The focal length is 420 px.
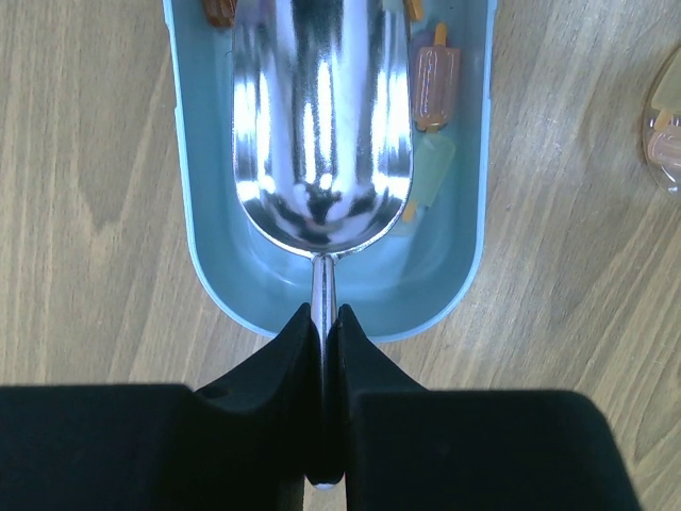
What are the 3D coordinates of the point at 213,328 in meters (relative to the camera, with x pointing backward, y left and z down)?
(-0.201, 0.063, 0.033)

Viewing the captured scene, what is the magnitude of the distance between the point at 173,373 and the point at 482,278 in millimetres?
157

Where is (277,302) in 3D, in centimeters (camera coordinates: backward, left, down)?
(-18.3, 2.9, 1.8)

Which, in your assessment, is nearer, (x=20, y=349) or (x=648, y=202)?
(x=648, y=202)

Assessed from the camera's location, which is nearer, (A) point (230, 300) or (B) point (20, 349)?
(A) point (230, 300)

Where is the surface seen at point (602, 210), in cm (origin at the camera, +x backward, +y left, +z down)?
(-17.7, -11.1, -2.2)

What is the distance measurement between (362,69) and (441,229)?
84 mm

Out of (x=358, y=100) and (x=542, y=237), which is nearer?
(x=358, y=100)

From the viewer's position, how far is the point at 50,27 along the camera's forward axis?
0.569 ft

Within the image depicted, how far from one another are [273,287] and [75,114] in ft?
0.381

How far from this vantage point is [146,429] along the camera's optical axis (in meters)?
0.032

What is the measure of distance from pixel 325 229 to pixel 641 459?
0.203m

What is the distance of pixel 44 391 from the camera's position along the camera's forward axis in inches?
1.36

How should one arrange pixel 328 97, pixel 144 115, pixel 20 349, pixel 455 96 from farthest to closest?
pixel 20 349 > pixel 144 115 > pixel 455 96 > pixel 328 97

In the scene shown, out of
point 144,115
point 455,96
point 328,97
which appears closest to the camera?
point 328,97

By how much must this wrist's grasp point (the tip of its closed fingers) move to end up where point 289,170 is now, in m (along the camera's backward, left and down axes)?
(0.029, 0.009, -0.044)

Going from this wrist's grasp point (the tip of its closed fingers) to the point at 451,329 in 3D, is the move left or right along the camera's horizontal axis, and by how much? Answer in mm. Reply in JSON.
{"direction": "right", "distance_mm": 57}

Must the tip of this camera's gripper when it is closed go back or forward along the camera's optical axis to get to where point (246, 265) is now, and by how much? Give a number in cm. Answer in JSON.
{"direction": "forward", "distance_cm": 3.8}

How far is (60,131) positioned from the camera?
0.603 ft

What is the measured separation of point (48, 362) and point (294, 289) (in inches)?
5.41

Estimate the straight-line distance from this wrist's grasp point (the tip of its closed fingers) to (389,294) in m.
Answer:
0.045

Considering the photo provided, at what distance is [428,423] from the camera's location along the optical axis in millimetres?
33

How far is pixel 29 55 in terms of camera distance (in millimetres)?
177

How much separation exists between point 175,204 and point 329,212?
0.099 metres

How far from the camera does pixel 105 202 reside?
19.0 centimetres

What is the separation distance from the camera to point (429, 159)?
0.171 metres

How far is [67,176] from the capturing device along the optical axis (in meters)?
0.188
